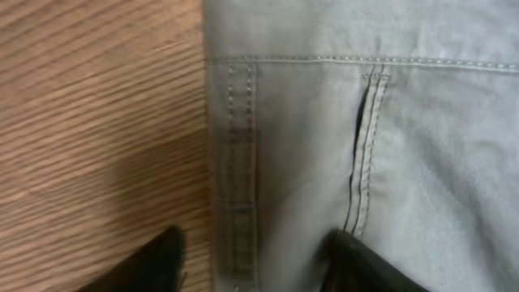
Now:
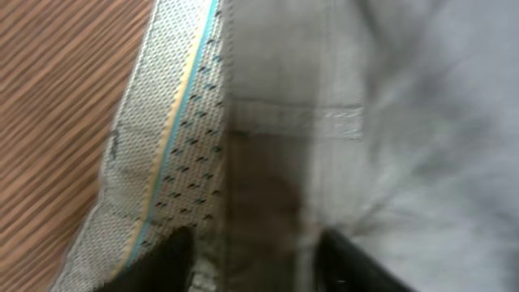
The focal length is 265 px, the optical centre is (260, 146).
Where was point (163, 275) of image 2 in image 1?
on the gripper
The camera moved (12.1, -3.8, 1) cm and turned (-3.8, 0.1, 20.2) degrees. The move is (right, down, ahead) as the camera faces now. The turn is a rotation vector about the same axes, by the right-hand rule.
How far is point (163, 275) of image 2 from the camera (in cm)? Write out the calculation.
Same point in image 1: it moves with the camera, so can't triangulate
Depth by eye ≈ 6.7 cm
